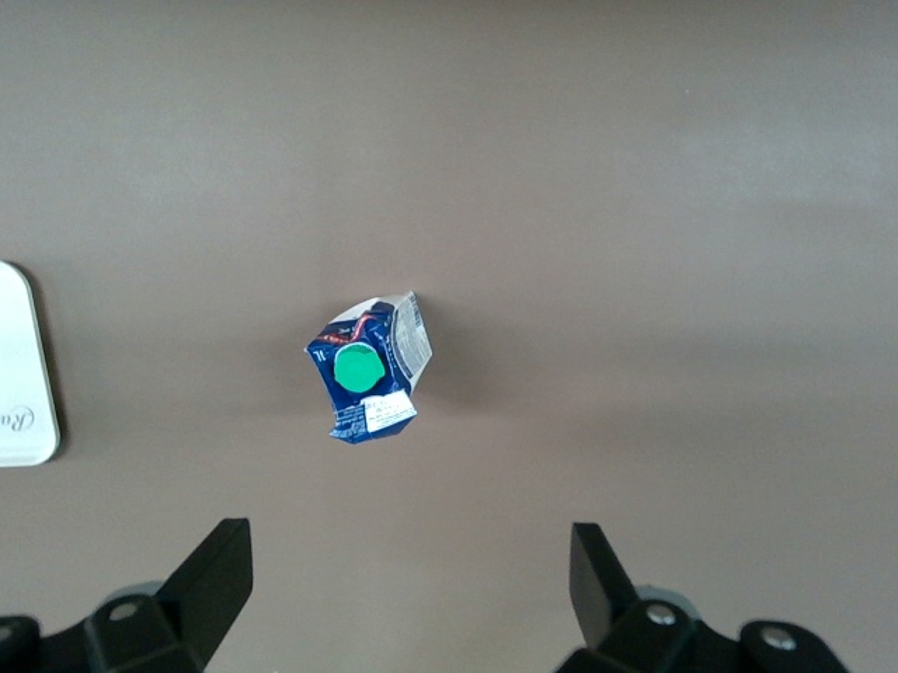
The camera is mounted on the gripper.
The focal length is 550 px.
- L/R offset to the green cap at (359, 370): 51 mm left
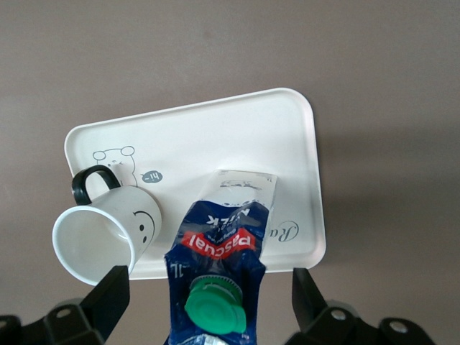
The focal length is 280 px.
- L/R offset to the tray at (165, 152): 68 mm left
